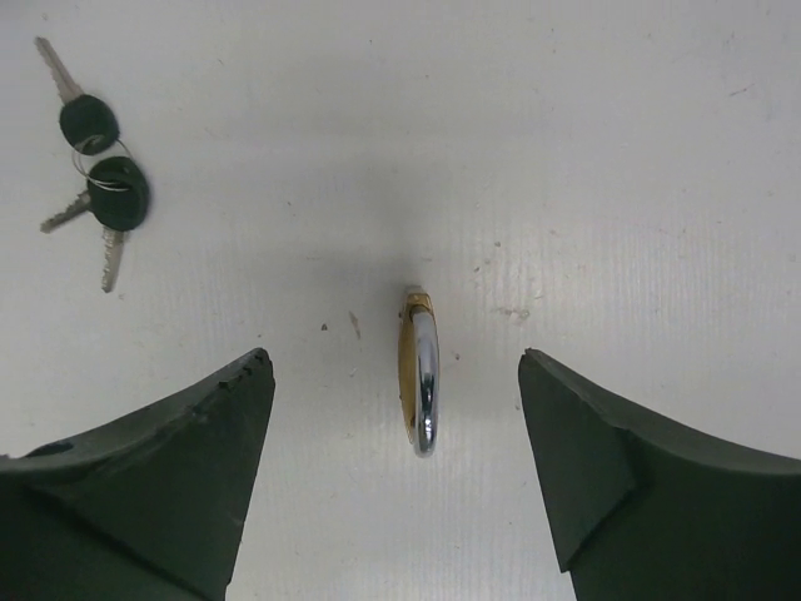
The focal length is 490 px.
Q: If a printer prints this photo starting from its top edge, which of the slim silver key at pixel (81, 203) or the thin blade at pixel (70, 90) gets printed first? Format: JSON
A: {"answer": "the thin blade"}
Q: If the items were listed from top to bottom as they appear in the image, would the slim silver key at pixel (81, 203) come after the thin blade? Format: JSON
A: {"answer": "yes"}
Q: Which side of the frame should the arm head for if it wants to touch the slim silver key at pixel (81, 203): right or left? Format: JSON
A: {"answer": "left"}
